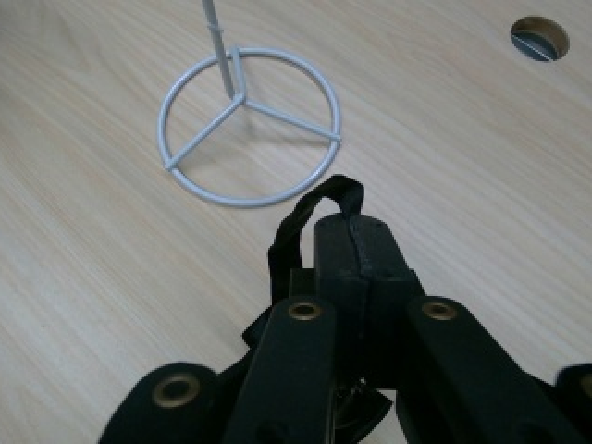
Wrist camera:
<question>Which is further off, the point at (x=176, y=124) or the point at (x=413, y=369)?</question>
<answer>The point at (x=176, y=124)</answer>
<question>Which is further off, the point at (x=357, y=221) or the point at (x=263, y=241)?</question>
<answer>The point at (x=263, y=241)</answer>
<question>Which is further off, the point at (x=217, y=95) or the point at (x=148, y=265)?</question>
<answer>The point at (x=217, y=95)</answer>
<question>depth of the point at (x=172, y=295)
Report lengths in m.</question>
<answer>0.261 meters</answer>
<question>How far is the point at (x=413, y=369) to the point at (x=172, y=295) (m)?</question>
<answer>0.214 meters</answer>
